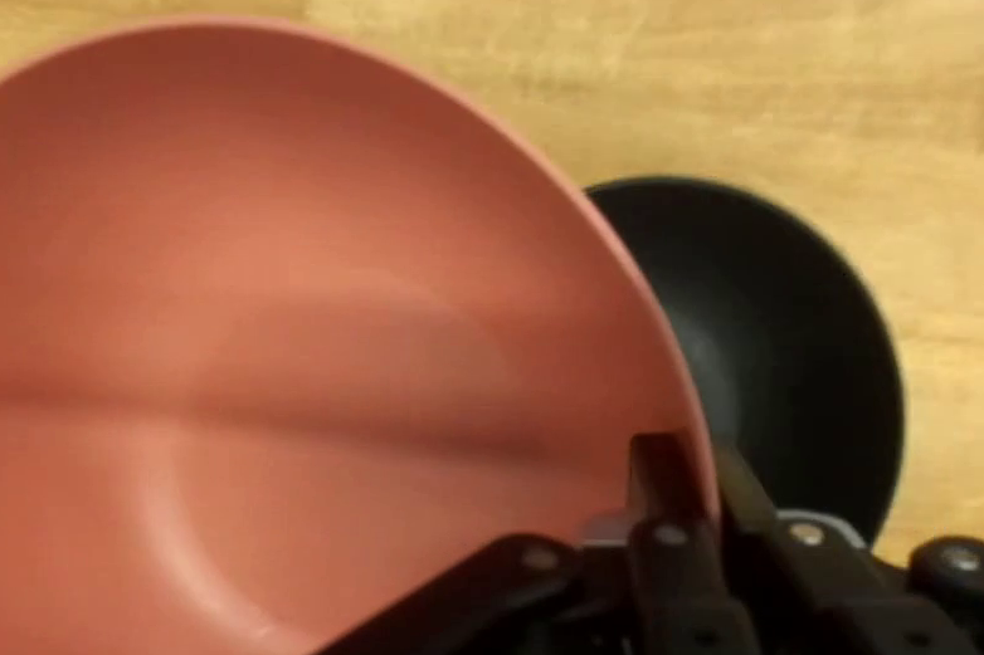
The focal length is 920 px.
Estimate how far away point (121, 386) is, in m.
0.215
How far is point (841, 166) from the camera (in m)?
0.374
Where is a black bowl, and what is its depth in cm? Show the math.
Location: (800, 346)
Edge pixels: (695, 179), (879, 533)
Span in the image = sqrt((879 - 695)^2 + (533 - 179)^2) = 399 px
Actual span ≈ 14.7 cm
Depth = focal length * actual span / span in the image = 920 * 14.7 / 399 = 33.9 cm
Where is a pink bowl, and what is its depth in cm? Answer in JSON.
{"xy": [310, 322], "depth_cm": 21.4}
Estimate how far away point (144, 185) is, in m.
0.187
